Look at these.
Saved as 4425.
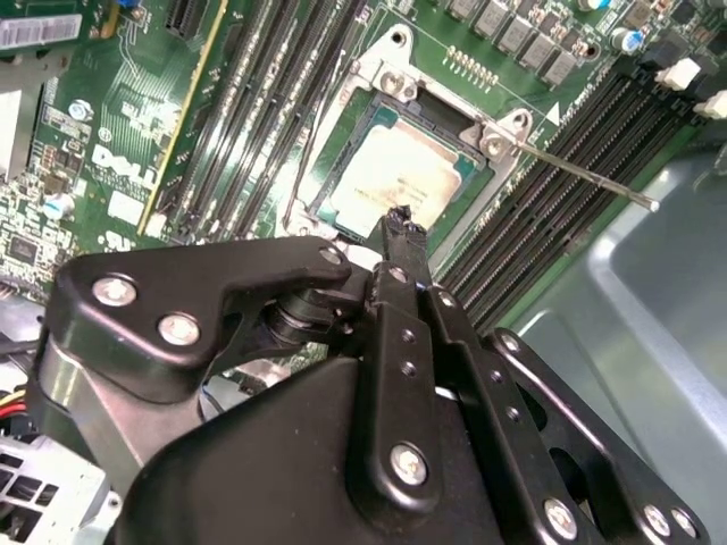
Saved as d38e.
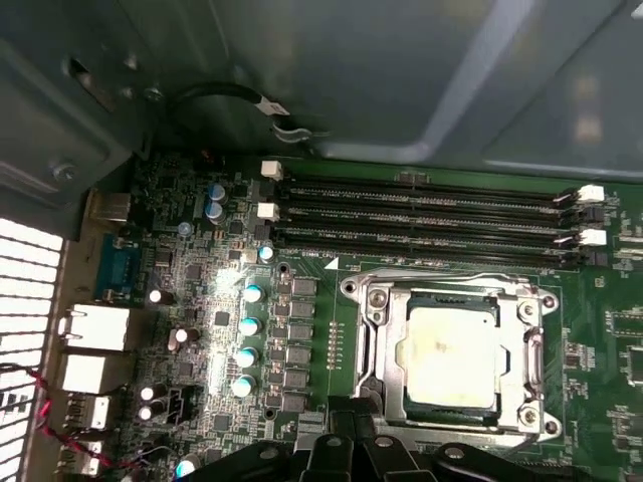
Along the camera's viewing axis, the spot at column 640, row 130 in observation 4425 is 6.7 inches out.
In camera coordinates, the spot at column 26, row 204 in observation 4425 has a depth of 7.6 inches.
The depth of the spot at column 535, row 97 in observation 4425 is 6.6 inches.
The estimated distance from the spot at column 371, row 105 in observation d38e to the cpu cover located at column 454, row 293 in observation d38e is 3.6 inches.
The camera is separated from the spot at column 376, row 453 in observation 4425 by 2.4 inches.
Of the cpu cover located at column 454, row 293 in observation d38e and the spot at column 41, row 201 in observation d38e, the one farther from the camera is the cpu cover located at column 454, row 293 in observation d38e.
